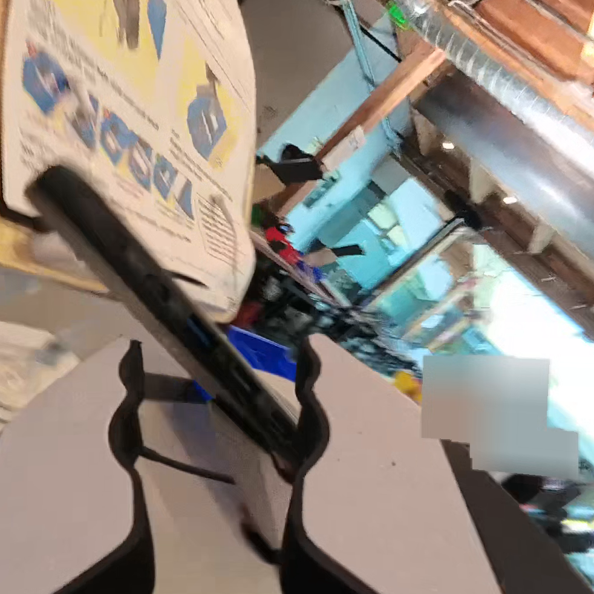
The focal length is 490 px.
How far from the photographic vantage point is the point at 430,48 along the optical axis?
4861 millimetres

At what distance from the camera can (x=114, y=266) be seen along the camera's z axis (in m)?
0.117

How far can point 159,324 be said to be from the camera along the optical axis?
0.423ft

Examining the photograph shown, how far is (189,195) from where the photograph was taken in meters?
0.390

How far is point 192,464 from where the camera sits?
1.677 feet

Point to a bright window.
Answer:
[569,335]

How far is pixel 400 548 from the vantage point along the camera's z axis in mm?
68

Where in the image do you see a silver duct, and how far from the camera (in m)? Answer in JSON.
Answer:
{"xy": [530, 111], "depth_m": 4.147}

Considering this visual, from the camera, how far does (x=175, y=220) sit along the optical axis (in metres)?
0.360
